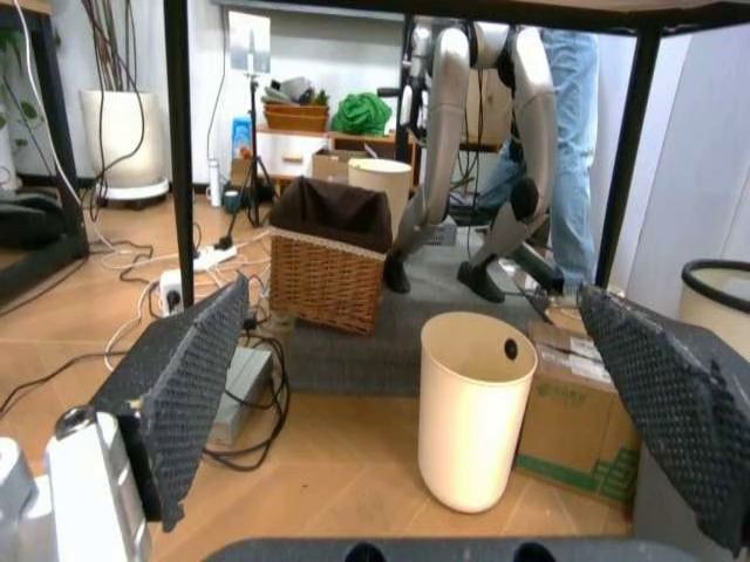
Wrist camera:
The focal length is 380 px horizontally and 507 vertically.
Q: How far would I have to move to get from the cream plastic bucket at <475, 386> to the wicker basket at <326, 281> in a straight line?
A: 19.3 inches
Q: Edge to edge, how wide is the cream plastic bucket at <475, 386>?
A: 7.7 inches
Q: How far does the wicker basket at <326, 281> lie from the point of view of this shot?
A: 40.2 inches
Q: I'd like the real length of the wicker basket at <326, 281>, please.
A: 11.4 inches
